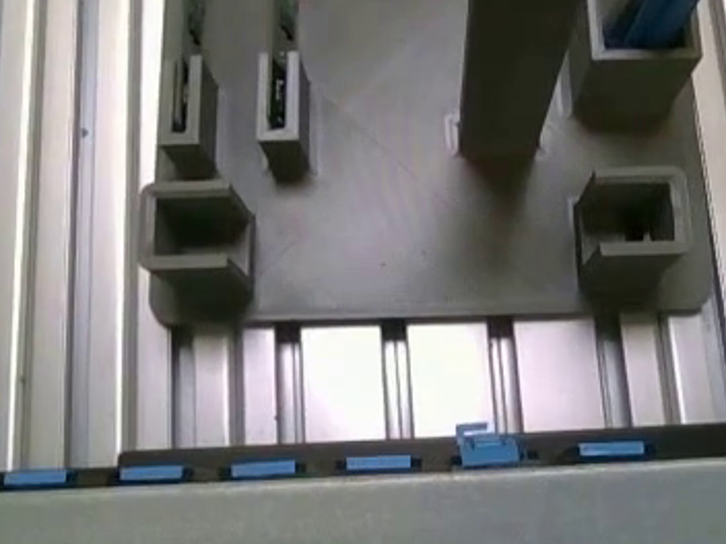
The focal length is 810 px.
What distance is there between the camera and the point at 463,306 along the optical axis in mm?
296

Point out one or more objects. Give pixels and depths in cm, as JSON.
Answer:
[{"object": "grey fixture", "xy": [411, 207], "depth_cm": 30.7}]

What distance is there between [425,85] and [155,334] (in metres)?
0.14

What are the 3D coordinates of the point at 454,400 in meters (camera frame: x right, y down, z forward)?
(0.033, 0.047, 0.291)

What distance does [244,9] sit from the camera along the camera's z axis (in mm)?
334

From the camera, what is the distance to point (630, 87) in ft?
0.95

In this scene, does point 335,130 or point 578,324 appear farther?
point 335,130

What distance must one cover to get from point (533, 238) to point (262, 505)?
204mm

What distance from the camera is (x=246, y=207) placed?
31.2 centimetres

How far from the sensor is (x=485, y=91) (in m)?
0.26

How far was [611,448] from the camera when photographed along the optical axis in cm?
13.8

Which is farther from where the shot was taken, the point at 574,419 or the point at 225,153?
the point at 225,153

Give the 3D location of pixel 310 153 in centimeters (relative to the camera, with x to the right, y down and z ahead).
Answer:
(-2.0, -4.5, 31.5)

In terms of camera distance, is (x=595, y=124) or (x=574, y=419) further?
(x=595, y=124)

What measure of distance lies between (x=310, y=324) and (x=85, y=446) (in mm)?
92

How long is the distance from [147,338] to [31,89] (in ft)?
0.38

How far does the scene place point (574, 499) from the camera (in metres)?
0.11

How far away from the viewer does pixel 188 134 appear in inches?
11.62
